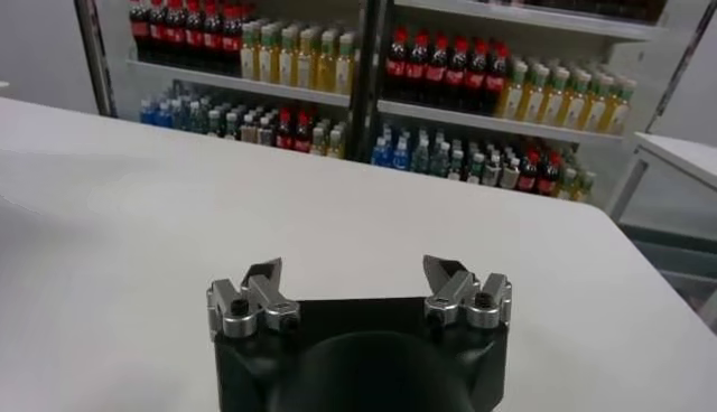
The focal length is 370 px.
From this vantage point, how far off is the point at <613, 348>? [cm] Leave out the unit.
33.8

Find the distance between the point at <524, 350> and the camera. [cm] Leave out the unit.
32.3

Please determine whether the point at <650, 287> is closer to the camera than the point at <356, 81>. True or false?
true

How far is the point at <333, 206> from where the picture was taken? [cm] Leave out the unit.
49.5

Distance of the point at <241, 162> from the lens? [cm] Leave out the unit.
57.4

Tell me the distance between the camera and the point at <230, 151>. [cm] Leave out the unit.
60.8

